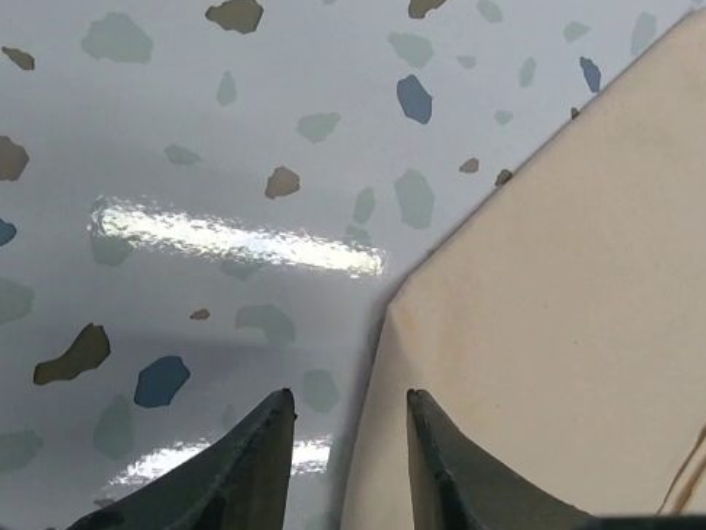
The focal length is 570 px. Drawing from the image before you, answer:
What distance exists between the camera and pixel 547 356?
0.223 m

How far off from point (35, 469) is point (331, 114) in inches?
4.83

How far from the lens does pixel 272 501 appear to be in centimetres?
10.7

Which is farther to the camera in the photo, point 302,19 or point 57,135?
point 302,19

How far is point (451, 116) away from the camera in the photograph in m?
0.192

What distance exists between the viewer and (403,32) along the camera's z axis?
0.590 feet

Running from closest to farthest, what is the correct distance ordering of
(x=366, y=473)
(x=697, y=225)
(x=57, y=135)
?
1. (x=57, y=135)
2. (x=366, y=473)
3. (x=697, y=225)

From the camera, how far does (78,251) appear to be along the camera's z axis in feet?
0.463

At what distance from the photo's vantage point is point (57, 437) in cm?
14.2

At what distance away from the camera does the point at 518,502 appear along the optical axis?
2.94 inches

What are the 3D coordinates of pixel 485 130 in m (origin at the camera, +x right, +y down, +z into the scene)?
(0.046, -0.047, 0.200)

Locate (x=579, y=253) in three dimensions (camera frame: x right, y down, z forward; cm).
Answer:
(9.2, -0.5, 22.7)

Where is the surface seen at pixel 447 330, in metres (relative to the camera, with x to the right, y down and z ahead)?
(0.033, 0.023, 0.197)

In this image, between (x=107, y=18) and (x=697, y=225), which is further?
(x=697, y=225)

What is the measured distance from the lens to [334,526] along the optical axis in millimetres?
185

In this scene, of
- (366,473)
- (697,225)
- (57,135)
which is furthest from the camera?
(697,225)

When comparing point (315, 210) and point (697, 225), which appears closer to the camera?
point (315, 210)

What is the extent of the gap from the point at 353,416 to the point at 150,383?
6.6 cm

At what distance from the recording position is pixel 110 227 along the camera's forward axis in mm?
144

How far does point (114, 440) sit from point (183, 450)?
1.9 centimetres

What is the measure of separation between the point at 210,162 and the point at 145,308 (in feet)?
0.138

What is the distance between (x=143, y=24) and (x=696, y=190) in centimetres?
25.0

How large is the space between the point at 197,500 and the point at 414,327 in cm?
12.0
